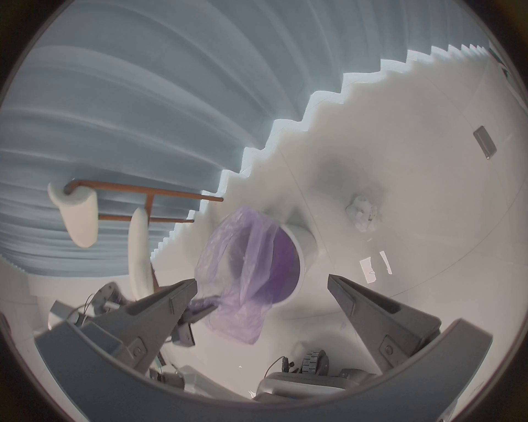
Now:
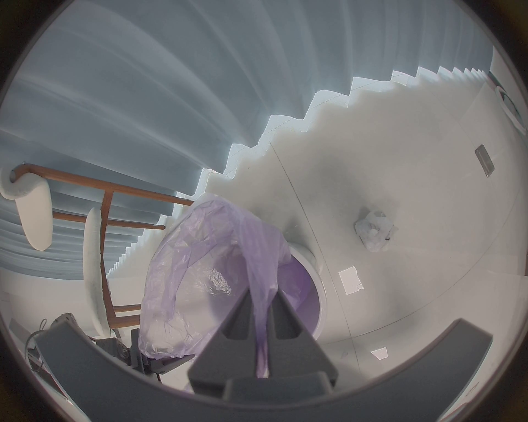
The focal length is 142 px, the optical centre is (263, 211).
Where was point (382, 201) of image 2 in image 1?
[371, 188]
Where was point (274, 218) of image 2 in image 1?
[281, 206]
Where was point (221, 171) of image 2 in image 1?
[238, 171]
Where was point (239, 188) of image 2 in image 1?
[253, 184]
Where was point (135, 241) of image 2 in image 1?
[167, 235]
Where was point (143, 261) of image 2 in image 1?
[175, 252]
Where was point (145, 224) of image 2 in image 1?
[177, 219]
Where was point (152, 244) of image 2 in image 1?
[183, 237]
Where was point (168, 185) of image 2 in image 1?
[195, 185]
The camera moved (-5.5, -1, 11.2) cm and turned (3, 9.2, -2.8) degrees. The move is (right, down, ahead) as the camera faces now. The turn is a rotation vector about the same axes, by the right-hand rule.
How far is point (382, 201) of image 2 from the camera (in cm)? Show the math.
Match in image 1: (371, 188)
Lens distortion: too large to triangulate
Depth ~ 33.9 cm
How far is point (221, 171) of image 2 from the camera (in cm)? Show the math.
Match in image 1: (238, 171)
Lens distortion: small
Corrected for the turn = (238, 171) rotated by (-3, -9.2, 2.8) degrees = (216, 176)
Parallax in x = 216 - 221 = -5 px, too small to triangulate
Depth ~ 56.1 cm
